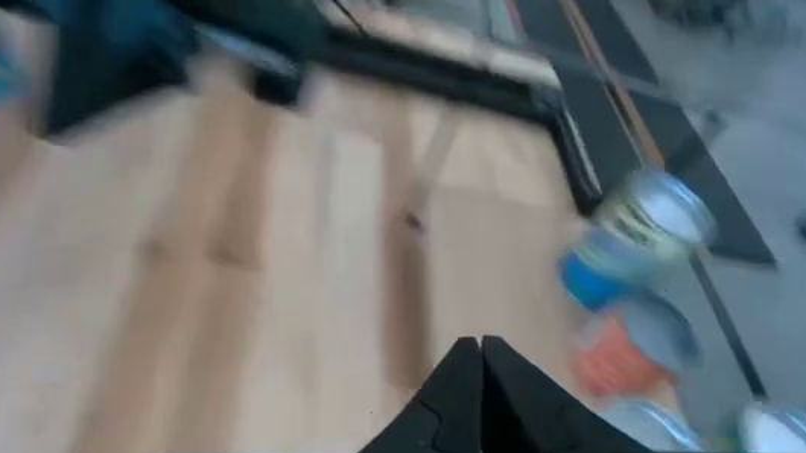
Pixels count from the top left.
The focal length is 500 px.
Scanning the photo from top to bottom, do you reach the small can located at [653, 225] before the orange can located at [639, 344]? Yes
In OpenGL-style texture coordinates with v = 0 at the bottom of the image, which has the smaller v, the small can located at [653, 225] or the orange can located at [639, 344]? The orange can
